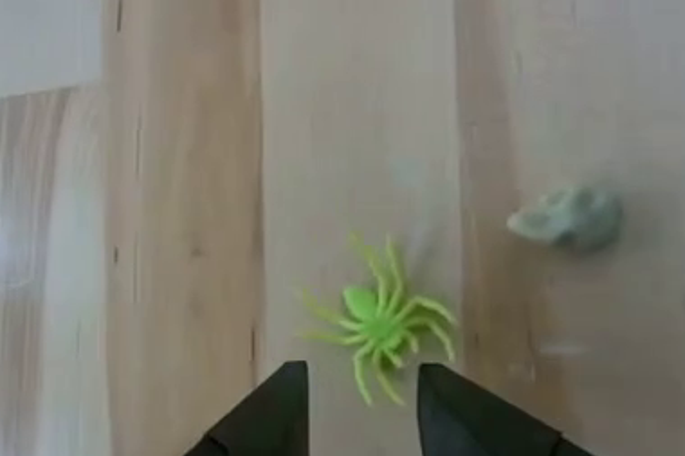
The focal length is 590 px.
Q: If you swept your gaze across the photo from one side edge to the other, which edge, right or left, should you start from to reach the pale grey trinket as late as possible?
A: left
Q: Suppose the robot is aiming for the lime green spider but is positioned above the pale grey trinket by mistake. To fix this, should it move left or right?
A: left
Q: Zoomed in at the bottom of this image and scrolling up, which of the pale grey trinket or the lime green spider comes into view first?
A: the lime green spider
